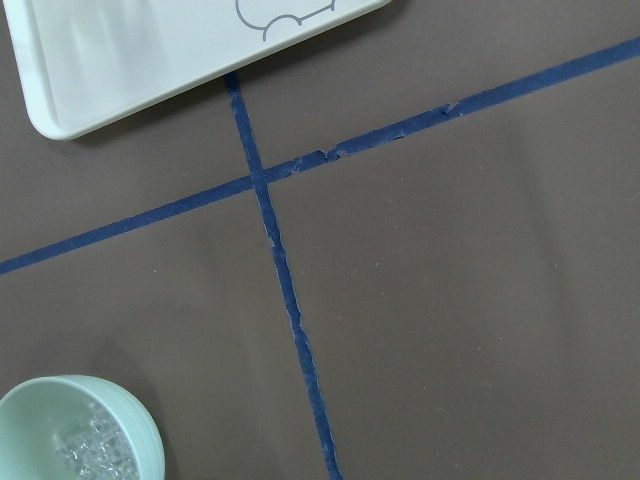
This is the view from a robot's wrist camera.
Prompt: Quick one: depth of pixel (48, 368), in centimetres?
Response: 38 cm

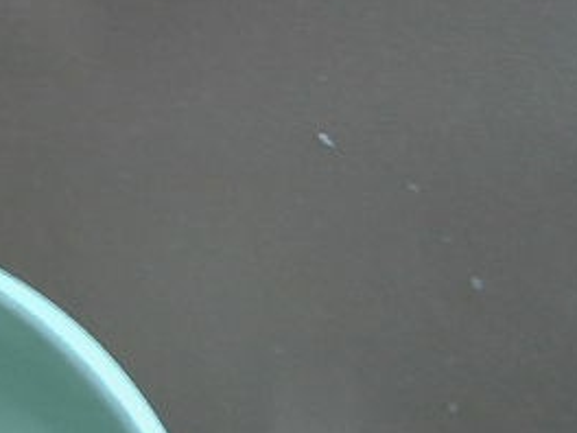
Prompt: Quick one: depth of pixel (243, 423), in centimetres?
Response: 22 cm

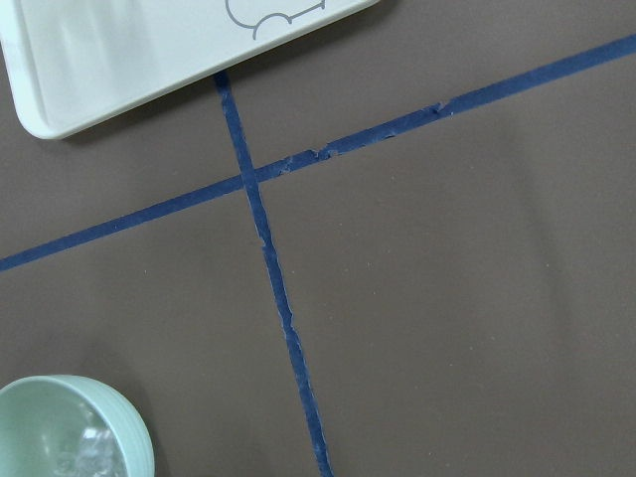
Prompt: Quick one: depth of pixel (209, 194), in centimetres?
Response: 33 cm

